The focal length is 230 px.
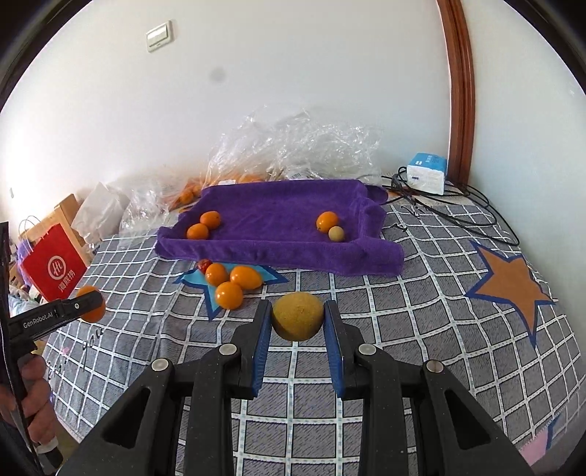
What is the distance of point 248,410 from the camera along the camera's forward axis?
0.162 metres

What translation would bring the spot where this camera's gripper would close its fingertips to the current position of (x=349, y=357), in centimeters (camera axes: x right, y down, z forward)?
(1.7, 0.2, -5.8)

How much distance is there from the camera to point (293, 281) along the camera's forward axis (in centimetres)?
28.7

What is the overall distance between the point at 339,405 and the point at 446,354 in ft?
0.371

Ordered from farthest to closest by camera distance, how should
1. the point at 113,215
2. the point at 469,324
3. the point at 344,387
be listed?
the point at 113,215 → the point at 469,324 → the point at 344,387

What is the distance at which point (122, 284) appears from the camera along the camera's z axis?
0.315 meters

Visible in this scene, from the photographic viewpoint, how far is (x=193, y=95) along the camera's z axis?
0.457m

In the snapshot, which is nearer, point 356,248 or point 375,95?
point 356,248

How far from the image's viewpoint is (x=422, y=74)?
0.391 meters

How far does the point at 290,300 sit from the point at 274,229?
278 millimetres

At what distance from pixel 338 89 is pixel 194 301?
0.553 meters

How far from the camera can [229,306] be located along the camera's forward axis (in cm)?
25.2

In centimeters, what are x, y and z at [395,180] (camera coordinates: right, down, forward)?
(21.3, -14.9, 44.1)

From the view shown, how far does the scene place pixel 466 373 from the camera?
0.143 m

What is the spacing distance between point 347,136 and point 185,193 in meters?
0.420

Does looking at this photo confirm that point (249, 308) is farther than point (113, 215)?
No

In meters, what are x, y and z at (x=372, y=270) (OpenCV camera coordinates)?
(0.094, 0.027, 0.271)

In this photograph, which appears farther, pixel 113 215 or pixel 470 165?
pixel 113 215

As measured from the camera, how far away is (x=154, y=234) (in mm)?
417

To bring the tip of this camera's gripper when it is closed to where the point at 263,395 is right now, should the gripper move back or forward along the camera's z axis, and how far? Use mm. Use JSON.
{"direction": "forward", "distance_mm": 43}

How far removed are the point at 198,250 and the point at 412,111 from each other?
606 mm

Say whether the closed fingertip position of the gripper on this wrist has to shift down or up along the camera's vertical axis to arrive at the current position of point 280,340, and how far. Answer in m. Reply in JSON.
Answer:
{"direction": "down", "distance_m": 0.058}

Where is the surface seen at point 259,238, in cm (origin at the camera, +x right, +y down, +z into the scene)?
(-6.2, -1.8, 36.1)

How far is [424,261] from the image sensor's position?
0.855 ft

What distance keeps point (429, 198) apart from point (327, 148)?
0.253m

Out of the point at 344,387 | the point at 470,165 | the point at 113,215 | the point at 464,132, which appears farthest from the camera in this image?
the point at 113,215

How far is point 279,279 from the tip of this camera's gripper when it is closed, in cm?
16.5
